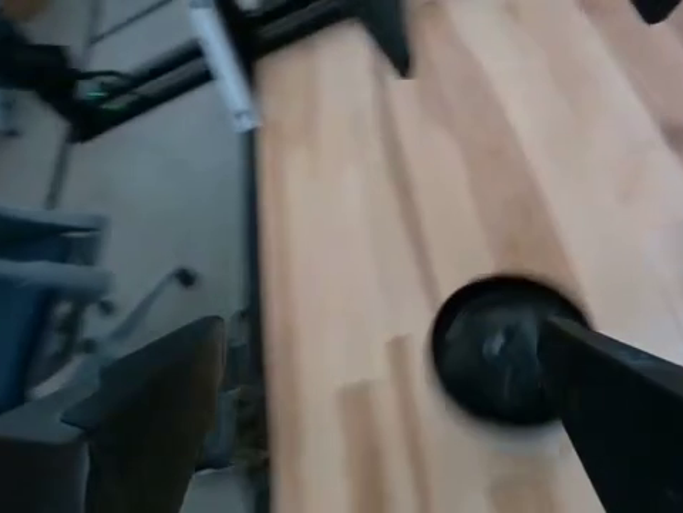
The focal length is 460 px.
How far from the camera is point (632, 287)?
28.4 centimetres

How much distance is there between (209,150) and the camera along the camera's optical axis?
1.926 meters

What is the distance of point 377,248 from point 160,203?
1737 mm

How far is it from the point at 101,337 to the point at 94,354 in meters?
0.142

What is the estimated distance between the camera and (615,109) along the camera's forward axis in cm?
34.1

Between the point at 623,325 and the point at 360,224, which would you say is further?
the point at 360,224

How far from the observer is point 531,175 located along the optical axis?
1.127 ft

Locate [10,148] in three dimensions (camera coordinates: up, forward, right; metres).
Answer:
(0.647, 2.740, -1.993)

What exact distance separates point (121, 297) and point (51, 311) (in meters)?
0.652

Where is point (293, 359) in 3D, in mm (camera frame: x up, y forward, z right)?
(-79, 353, -37)

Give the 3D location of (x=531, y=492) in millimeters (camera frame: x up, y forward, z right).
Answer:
(-133, 257, 107)

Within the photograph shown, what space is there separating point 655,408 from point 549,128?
0.328m

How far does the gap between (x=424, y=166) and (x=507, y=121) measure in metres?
0.074

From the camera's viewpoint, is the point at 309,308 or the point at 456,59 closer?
the point at 309,308

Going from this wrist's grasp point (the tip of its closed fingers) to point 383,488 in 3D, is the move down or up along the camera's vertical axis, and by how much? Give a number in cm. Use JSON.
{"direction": "down", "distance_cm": 12.6}

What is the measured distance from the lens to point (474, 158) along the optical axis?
369 mm

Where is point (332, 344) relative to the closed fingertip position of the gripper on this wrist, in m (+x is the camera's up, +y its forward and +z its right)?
(-0.046, 0.238, -0.017)

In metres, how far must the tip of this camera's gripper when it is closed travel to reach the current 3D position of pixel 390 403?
0.217

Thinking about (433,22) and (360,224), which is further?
(433,22)

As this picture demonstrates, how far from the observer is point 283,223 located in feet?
1.374

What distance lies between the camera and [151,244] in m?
1.811

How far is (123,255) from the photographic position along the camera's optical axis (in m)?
1.849

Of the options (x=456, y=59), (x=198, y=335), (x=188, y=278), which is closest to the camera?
(x=198, y=335)

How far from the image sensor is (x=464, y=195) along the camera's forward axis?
1.176 feet

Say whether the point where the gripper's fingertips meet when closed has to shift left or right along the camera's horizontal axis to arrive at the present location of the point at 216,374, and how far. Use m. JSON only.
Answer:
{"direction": "left", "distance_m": 0.037}

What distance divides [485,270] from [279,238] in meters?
0.182

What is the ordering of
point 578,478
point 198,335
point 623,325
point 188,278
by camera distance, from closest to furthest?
1. point 198,335
2. point 578,478
3. point 623,325
4. point 188,278
